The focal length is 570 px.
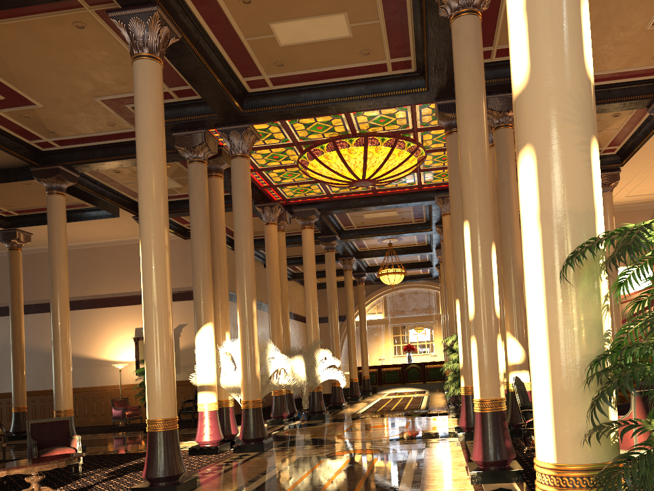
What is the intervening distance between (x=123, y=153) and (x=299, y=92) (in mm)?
4178

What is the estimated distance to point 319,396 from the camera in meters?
15.4

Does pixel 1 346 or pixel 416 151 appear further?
pixel 1 346

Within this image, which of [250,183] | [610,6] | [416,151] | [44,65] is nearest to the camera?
[610,6]

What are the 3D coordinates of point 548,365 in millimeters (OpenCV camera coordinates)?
(939, 498, 2295)

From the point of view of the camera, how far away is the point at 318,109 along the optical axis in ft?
34.6

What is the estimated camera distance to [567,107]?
8.06 feet

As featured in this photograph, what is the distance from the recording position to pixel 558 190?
240cm

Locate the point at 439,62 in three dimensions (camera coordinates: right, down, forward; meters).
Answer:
(1.68, -2.73, 9.15)

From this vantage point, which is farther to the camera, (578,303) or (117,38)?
(117,38)

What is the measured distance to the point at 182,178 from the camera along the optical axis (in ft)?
47.5

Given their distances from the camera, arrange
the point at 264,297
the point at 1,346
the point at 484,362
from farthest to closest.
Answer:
1. the point at 264,297
2. the point at 1,346
3. the point at 484,362

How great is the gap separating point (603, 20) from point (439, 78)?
248cm

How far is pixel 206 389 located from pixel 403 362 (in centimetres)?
2208

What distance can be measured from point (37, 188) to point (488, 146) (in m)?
11.9

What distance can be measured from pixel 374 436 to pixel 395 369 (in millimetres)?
17868

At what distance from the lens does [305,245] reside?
53.5ft

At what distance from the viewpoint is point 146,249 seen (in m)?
7.19

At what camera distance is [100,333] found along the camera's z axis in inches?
786

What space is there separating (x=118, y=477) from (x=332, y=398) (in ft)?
36.3

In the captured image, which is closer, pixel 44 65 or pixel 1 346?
pixel 44 65

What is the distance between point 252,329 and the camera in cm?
1034

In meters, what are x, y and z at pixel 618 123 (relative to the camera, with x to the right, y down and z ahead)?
(6.22, -2.61, 12.40)
